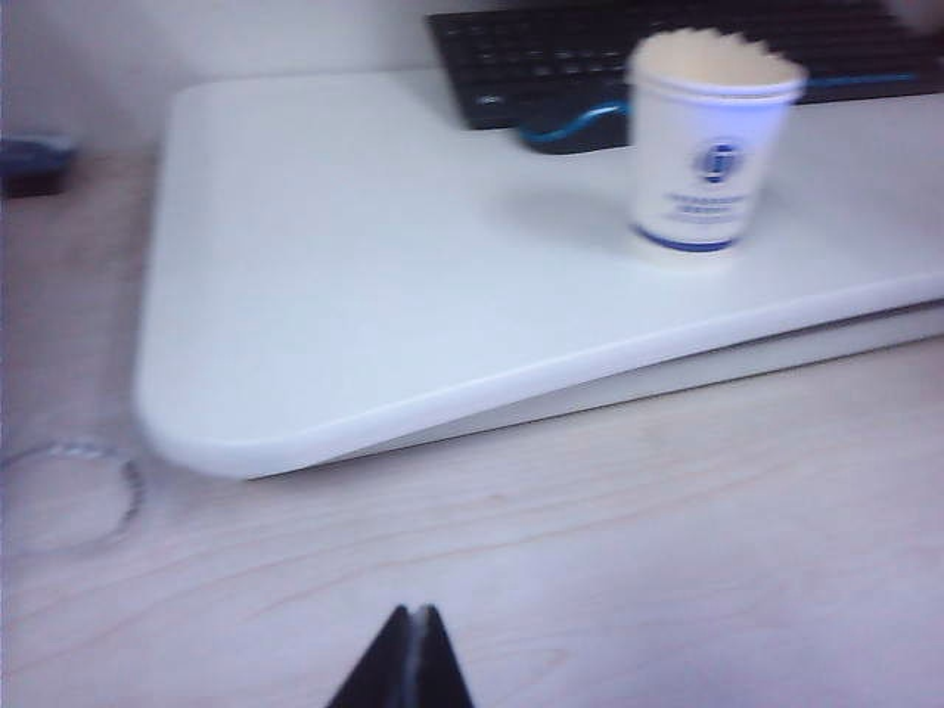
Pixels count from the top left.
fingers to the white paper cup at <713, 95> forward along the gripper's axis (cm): 22.5
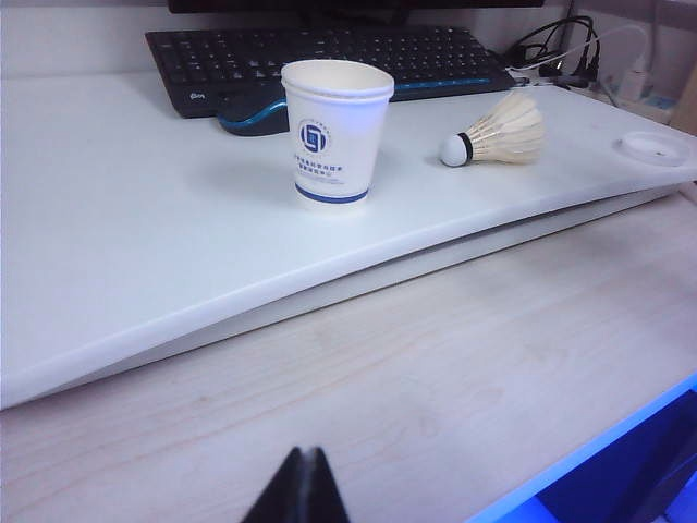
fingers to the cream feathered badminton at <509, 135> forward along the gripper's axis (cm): 36.8
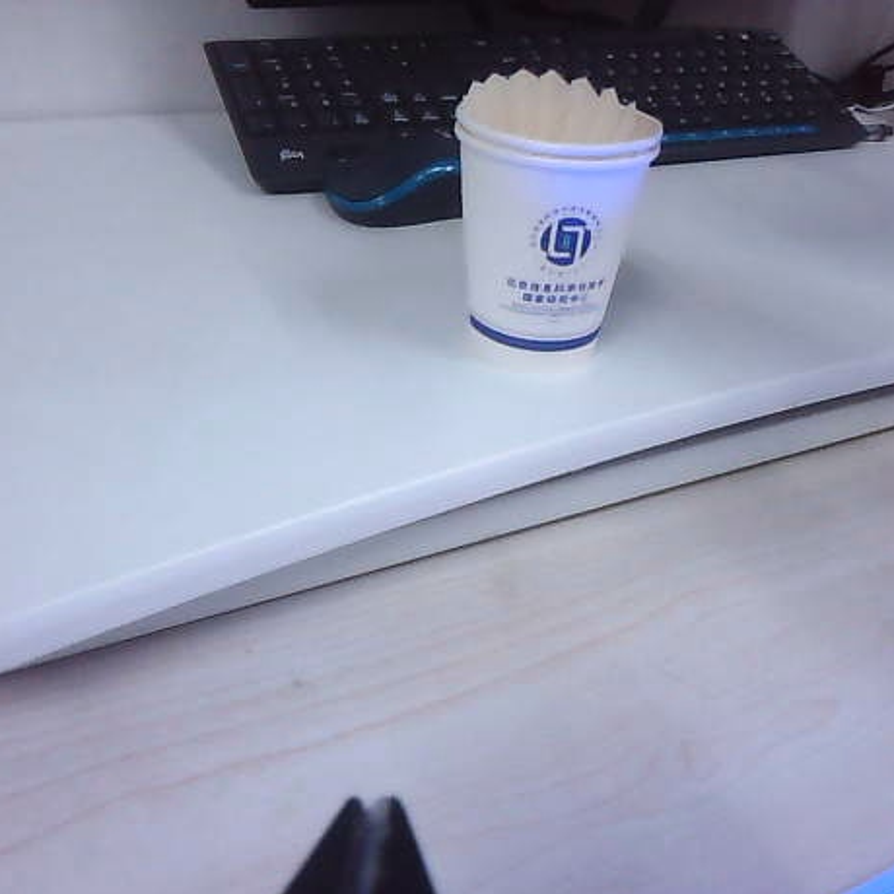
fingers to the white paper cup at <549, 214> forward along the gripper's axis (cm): 24.1
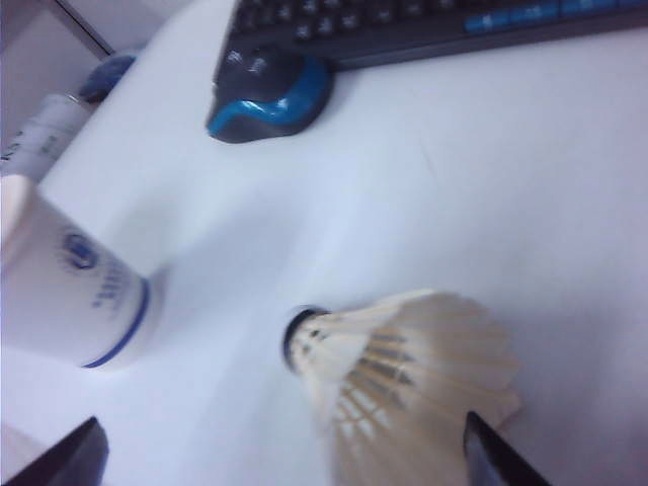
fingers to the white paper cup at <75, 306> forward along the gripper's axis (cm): 10.0
